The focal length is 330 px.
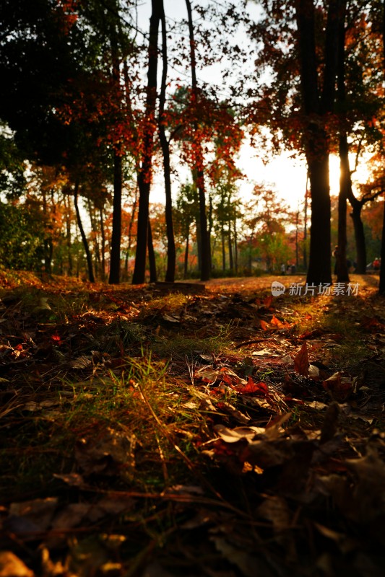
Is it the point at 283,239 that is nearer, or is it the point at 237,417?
the point at 237,417

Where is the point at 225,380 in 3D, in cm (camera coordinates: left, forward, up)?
(-18, 178, -50)

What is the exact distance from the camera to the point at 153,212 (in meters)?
35.2

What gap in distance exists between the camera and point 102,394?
54.9 inches

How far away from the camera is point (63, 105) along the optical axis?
8.22 metres

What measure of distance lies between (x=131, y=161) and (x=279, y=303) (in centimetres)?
1109

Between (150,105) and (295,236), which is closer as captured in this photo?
(150,105)

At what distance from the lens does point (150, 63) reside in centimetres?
980

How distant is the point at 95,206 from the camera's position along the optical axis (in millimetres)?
18703

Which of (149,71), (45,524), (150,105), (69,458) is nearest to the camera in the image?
(45,524)

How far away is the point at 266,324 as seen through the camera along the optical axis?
3.37 metres

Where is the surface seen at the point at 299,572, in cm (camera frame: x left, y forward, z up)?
(-21, 64, -55)

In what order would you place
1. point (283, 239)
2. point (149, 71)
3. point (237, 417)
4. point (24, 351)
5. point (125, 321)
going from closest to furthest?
point (237, 417), point (24, 351), point (125, 321), point (149, 71), point (283, 239)

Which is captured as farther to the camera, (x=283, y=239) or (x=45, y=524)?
(x=283, y=239)

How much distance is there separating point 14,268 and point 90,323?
7352mm

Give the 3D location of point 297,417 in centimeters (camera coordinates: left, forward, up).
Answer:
(-47, 146, -57)

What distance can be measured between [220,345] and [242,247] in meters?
37.3

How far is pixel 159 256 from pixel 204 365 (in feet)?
165

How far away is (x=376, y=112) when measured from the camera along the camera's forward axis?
10930 mm

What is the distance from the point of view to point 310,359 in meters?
2.35

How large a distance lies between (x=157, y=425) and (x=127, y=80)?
8.33 metres

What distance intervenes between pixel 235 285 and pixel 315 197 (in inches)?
185

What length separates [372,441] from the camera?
1088 millimetres
